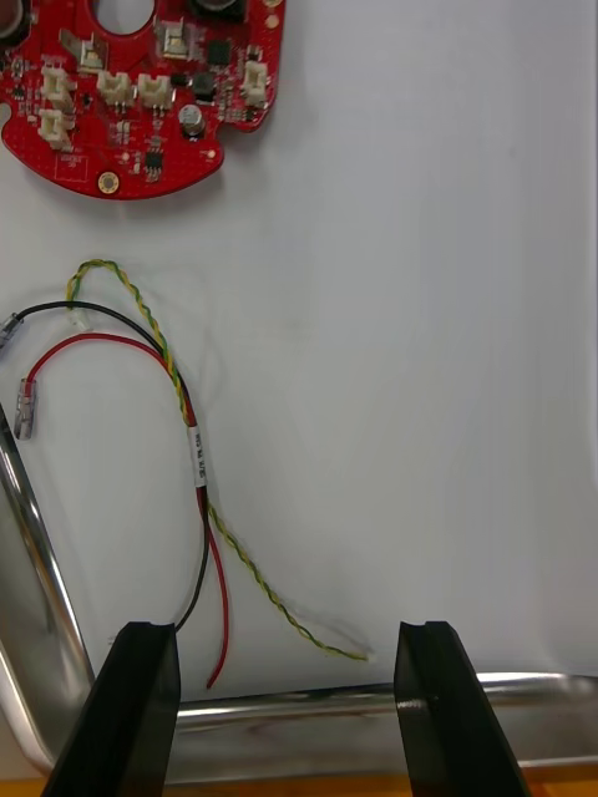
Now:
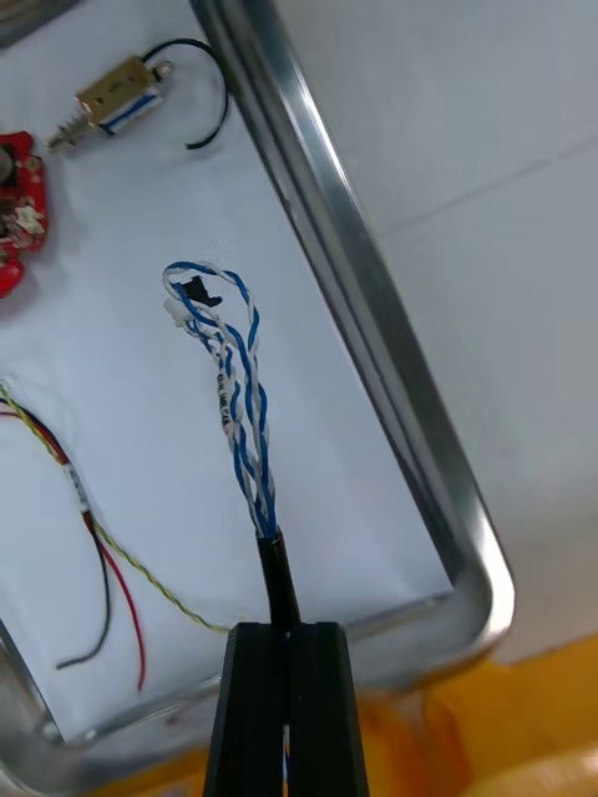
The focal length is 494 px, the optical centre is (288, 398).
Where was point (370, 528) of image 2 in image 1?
[537, 587]
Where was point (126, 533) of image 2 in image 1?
[245, 522]
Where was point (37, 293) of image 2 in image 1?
[219, 192]
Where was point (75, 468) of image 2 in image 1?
[201, 435]
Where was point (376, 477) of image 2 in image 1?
[569, 535]
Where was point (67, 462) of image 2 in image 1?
[195, 425]
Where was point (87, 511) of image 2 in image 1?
[203, 486]
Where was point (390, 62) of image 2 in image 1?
out of view
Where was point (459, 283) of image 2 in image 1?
out of view
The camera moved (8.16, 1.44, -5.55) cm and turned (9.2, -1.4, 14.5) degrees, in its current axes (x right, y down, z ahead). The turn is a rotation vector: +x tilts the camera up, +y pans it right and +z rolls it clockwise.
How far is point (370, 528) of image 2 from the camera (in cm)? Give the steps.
Same point in image 1: (537, 587)
Lens distortion: small
Corrected for the turn = (537, 587) rotated by (-9.2, 1.4, -14.5) degrees = (623, 609)
Disparity in x = 623 − 370 = 253 px
Pixels from centre = 623 − 288 = 335 px
Depth = (focal length × move right − pixels from centre × move ahead) / disparity = (494 × 8.16 − 335 × (-5.55)) / 253 = (4031.04 − (-1859.25)) / 253 = 5890.29 / 253 = 23.3 cm
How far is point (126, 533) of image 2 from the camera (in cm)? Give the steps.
Same point in image 1: (245, 522)
Lens distortion: small
Corrected for the turn = (245, 522) rotated by (-9.2, 1.4, -14.5) degrees = (300, 615)
Disparity in x = 300 − 126 = 174 px
Pixels from centre = 300 − 288 = 12 px
Depth = (focal length × move right − pixels from centre × move ahead) / disparity = (494 × 8.16 − 12 × (-5.55)) / 174 = (4031.04 − (-66.6)) / 174 = 4097.64 / 174 = 23.5 cm
